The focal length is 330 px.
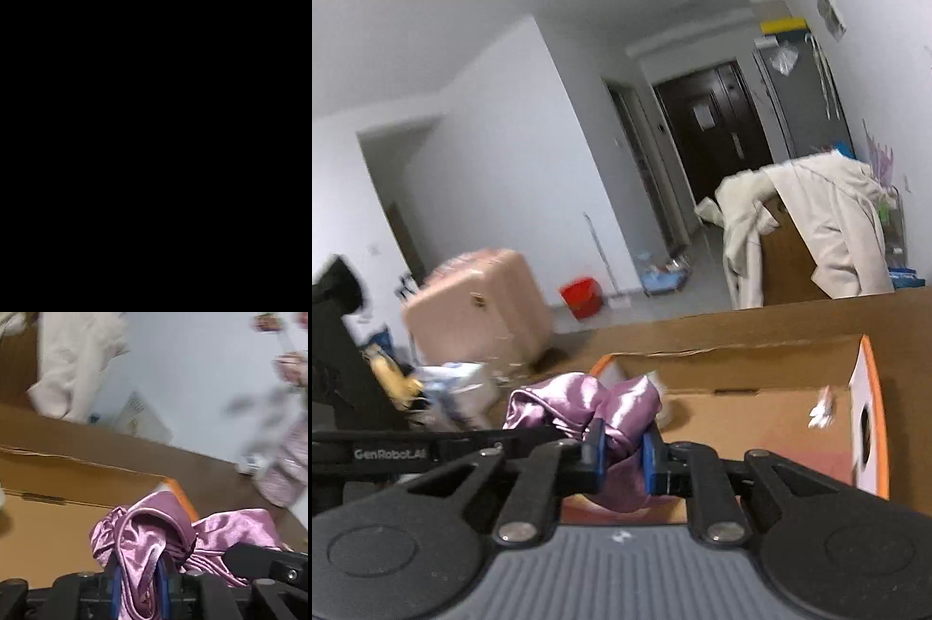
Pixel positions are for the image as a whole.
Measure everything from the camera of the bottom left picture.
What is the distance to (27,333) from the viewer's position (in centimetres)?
93.5

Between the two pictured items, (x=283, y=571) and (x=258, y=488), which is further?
(x=258, y=488)

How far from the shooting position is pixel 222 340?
122.1cm

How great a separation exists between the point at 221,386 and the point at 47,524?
97.9 centimetres

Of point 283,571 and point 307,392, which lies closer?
point 283,571

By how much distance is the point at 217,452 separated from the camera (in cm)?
116.1

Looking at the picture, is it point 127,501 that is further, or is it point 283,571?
point 127,501

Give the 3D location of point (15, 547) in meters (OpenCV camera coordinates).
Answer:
(-0.147, 0.085, 0.318)

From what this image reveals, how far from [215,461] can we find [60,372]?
574 mm

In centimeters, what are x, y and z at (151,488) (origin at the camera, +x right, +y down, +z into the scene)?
(-0.3, 3.2, 47.2)

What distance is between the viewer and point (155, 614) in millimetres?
135

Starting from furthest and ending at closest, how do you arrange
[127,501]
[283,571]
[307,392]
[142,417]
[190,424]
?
[142,417] → [190,424] → [307,392] → [127,501] → [283,571]

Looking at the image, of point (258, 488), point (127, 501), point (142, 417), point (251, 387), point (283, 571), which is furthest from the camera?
point (142, 417)

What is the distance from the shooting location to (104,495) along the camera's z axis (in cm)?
44.0

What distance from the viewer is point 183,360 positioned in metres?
1.392

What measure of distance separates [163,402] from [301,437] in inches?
31.17

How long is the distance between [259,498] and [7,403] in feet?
2.796

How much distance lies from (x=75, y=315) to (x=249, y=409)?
66.7 centimetres

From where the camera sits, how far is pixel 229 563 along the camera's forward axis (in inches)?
6.27

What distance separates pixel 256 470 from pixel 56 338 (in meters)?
0.747

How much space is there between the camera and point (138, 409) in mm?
1582

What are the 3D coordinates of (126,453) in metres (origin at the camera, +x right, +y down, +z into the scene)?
(-0.054, -0.025, 0.634)

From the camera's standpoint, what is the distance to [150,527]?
0.163 meters
